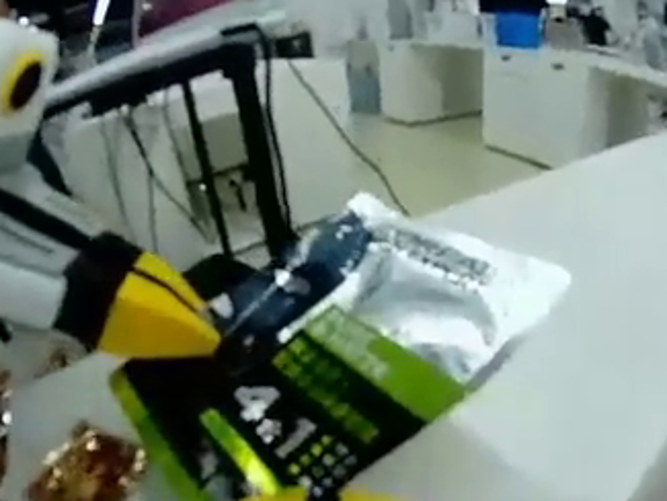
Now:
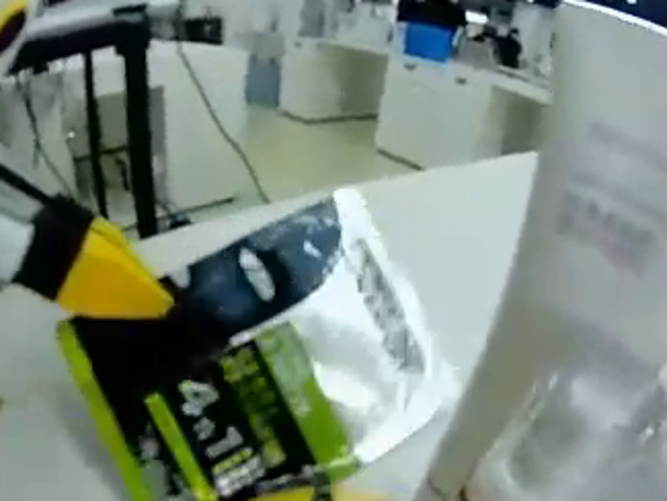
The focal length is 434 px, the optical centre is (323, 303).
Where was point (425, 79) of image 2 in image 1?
[521, 68]
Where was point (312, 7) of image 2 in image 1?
[397, 9]
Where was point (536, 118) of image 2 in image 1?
[633, 94]
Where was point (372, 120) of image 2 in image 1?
[477, 116]
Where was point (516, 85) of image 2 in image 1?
[612, 63]
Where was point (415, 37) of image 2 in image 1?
[504, 27]
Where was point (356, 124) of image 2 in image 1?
[460, 122]
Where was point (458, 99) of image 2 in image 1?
[558, 85]
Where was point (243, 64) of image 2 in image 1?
[342, 74]
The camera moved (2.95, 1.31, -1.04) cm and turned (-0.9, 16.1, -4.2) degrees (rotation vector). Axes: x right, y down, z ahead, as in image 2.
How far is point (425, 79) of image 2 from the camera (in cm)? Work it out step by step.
Match in image 1: (521, 68)
Lens distortion: too large to triangulate
Estimated depth ≈ 222.4 cm
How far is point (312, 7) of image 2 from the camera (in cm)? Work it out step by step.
Match in image 1: (397, 9)
Lens distortion: too large to triangulate
Estimated depth ≈ 298.5 cm
